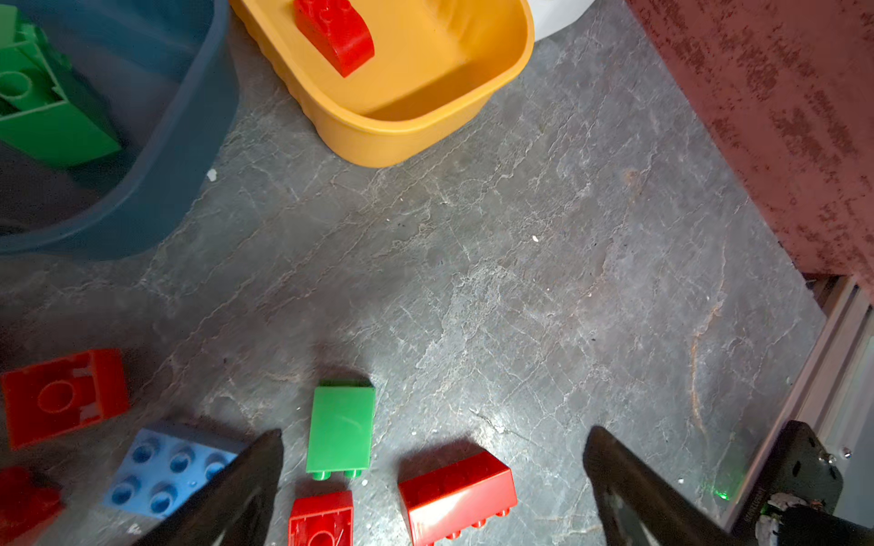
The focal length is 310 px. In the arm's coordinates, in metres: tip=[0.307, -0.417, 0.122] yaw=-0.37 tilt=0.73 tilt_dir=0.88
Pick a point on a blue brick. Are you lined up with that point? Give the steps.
Blue brick: at (174, 457)
Spot straight below the gripper: (383, 395)
Error right in the image ~ -0.102 m
Error up in the image ~ -0.019 m
Image right, in the arm's axes = (cos(yaw), sin(yaw)) = (cos(-0.37), sin(-0.37)) = (0.932, -0.362)
Image up, in the arm's axes = (-sin(yaw), cos(yaw)) = (0.362, 0.932)
Move = error right * image right + error up * image up = -0.102 * (0.932, -0.362) + (-0.019) * (0.362, 0.932) = (-0.102, 0.019) m
New position = tip + move = (0.307, -0.417) + (-0.102, 0.019) = (0.205, -0.398) m
Distance to move = sqrt((-0.102)**2 + 0.019**2) = 0.104 m
Lined up (within 0.02 m)? 0.104 >= 0.02, so no
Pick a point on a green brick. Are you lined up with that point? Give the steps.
Green brick: at (344, 406)
Spot straight below the gripper: (383, 395)
Error right in the image ~ -0.025 m
Error up in the image ~ 0.000 m
Image right, in the arm's axes = (cos(yaw), sin(yaw)) = (cos(-0.37), sin(-0.37)) = (0.932, -0.362)
Image up, in the arm's axes = (-sin(yaw), cos(yaw)) = (0.362, 0.932)
Move = error right * image right + error up * image up = -0.025 * (0.932, -0.362) + 0.000 * (0.362, 0.932) = (-0.023, 0.009) m
New position = tip + move = (0.307, -0.417) + (-0.023, 0.009) = (0.284, -0.408) m
Distance to move = sqrt((-0.023)**2 + 0.009**2) = 0.025 m
Lined up (within 0.02 m)? 0.025 >= 0.02, so no
